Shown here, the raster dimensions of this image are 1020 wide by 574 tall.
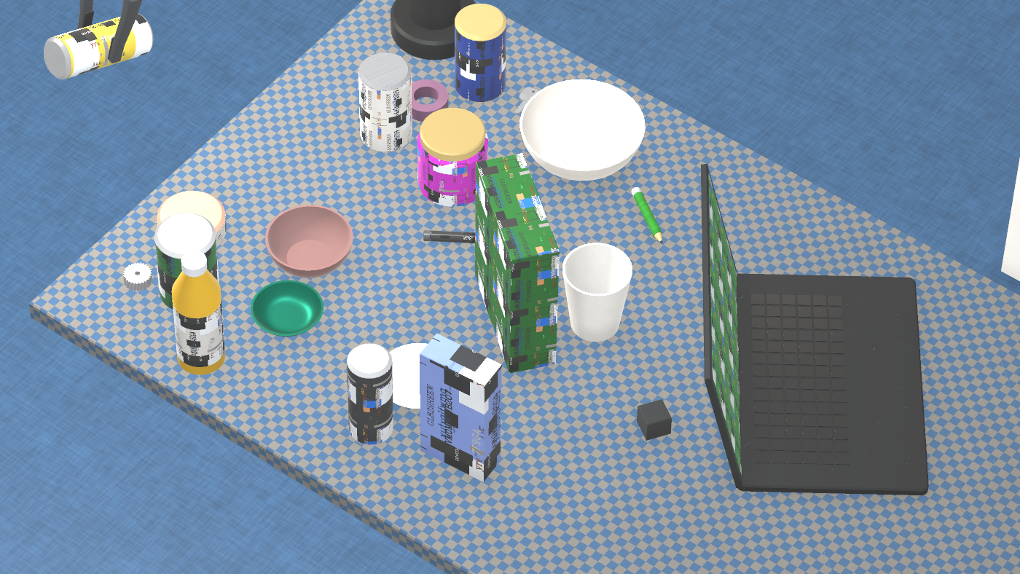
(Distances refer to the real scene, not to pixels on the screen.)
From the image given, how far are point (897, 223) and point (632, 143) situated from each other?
4.267 ft

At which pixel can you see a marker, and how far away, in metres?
[647,213], 4.851 metres

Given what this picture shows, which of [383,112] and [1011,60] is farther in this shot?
[1011,60]

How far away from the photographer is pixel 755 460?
4.60m

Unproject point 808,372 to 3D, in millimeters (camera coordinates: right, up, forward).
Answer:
(361, -103, 4684)

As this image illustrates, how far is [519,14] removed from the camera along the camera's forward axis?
641.5 centimetres

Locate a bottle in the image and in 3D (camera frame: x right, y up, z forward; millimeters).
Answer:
[197, 317], at (-371, -36, 4605)

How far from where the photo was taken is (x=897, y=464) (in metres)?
4.59

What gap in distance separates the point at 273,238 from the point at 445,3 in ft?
1.37

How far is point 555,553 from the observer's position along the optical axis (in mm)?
4518

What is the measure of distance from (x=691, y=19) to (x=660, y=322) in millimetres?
1737

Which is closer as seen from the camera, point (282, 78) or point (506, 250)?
point (506, 250)

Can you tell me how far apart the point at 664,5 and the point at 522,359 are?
185.6 centimetres

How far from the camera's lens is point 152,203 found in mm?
4867

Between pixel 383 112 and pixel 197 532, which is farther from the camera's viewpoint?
pixel 197 532

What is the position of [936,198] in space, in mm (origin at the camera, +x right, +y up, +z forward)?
(678, 141, 6160)

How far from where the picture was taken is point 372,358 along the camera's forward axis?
4.53 m

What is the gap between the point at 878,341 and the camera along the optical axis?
4.72 meters

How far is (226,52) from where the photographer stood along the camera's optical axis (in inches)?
250.02
